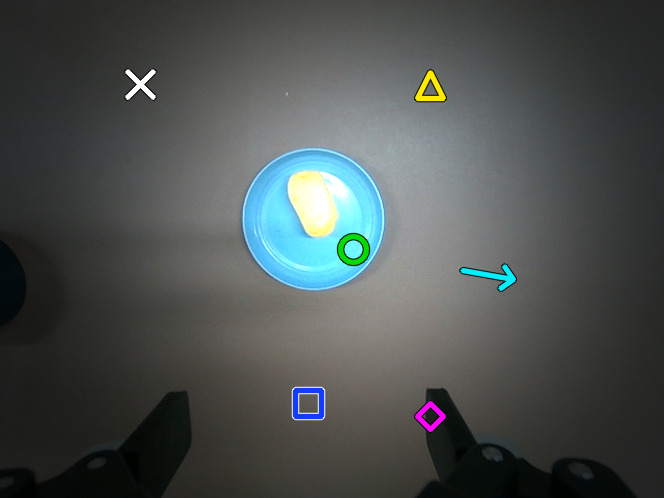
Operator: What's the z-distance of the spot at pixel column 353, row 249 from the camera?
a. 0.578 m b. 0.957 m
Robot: a.
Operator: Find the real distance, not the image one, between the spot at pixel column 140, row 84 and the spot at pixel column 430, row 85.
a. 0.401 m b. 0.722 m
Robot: a.
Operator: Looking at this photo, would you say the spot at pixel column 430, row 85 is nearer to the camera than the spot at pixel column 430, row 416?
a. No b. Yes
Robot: a.
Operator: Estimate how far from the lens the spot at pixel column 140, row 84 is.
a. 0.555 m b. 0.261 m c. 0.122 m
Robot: a.
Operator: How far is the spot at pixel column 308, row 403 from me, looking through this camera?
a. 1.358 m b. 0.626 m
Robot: b.
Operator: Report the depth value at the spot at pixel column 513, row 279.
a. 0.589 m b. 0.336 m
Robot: a.
